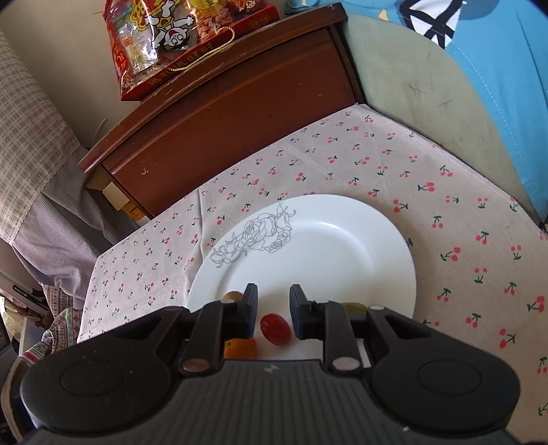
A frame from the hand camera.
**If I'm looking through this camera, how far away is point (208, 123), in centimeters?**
35.6 centimeters

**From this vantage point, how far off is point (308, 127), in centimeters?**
36.8 centimeters

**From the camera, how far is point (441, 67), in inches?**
5.9 inches

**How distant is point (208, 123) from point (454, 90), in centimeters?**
32.8 centimeters

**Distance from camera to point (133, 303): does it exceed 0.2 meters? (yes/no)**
yes

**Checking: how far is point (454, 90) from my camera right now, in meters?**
0.151 meters

